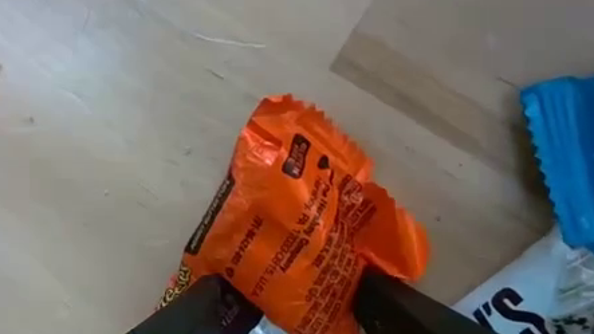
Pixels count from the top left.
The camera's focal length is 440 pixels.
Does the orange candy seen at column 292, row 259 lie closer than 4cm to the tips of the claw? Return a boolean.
true
